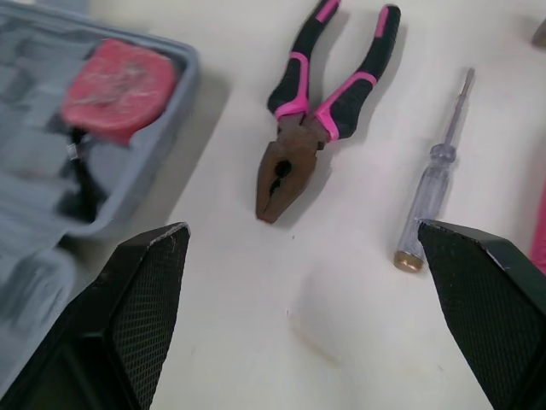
Question: Next: the point at x=197, y=354 or the pliers at x=321, y=111, which is closer to the camera?
Answer: The point at x=197, y=354.

Question: Next: the point at x=515, y=281 or the point at x=181, y=129, which is closer to the camera?
Answer: The point at x=515, y=281.

Question: Next: the point at x=299, y=214 or the point at x=328, y=50, which is closer to the camera?
Answer: The point at x=299, y=214.

Question: Next: the point at x=465, y=136 or the point at x=60, y=301, which is closer to the camera?
Answer: The point at x=60, y=301.

Question: If I drew a straight line from the pliers at x=321, y=111 to the point at x=197, y=354, how long would it be? (in centimetres)
Answer: 13.1 cm.

Question: Distance from the point at x=181, y=129 to the point at x=299, y=214? (in centimetres)
Answer: 8.1 cm.

Question: Say how far the point at x=328, y=50 is from the point at x=465, y=136. (in centimetres)
Answer: 9.3 cm.

